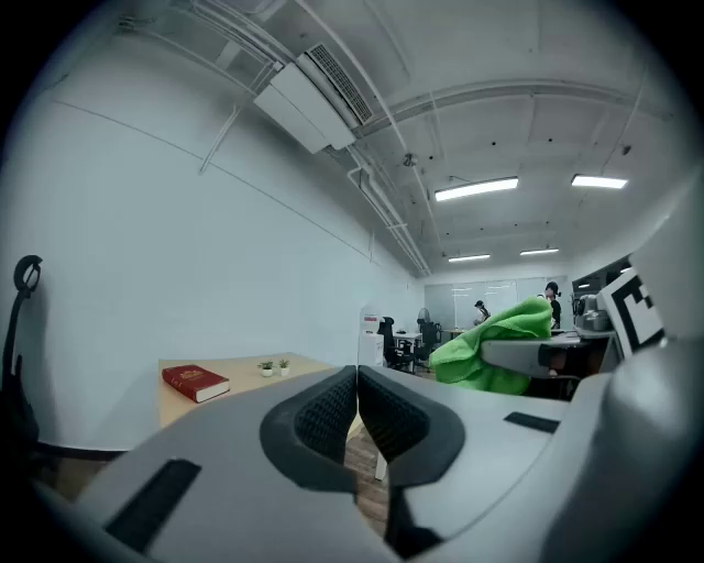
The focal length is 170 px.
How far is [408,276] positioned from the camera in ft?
16.186

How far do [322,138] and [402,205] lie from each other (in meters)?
1.970

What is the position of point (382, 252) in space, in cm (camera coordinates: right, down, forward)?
(58.4, -63.0, 343.7)

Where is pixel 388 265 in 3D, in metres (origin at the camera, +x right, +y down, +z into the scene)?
(0.772, -0.375, 3.679)

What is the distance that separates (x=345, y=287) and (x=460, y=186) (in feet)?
6.965

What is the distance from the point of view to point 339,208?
7.645ft

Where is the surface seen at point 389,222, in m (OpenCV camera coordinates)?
(0.629, -1.059, 2.821)

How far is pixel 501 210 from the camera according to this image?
3.069m

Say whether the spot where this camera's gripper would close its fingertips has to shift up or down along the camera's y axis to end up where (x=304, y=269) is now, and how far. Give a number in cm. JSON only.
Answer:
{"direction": "up", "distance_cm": 18.3}

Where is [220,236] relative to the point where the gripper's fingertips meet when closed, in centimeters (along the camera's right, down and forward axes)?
(-101.0, -39.3, 91.8)

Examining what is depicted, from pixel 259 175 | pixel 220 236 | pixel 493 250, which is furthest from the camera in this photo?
pixel 493 250

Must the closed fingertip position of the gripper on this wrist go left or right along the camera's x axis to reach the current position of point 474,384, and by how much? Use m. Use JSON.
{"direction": "right", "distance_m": 0.119}

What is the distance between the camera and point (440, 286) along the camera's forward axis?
5.251 m

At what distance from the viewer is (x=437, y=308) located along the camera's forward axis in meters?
5.108

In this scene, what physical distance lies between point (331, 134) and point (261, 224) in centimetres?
119.1

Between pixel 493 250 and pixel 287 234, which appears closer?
pixel 287 234

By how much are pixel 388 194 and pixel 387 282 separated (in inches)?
69.57

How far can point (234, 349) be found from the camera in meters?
1.040

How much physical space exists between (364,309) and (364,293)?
291mm

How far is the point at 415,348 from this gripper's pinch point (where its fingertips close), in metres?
3.424

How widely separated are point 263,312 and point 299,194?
1340 millimetres

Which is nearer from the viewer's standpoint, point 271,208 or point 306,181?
point 271,208

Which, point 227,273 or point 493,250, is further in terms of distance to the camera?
point 493,250

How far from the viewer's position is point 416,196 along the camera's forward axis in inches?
130.16

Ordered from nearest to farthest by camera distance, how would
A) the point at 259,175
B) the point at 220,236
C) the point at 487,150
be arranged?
the point at 220,236
the point at 259,175
the point at 487,150

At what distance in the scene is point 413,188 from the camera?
3078 mm

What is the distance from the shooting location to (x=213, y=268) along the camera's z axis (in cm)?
98.3
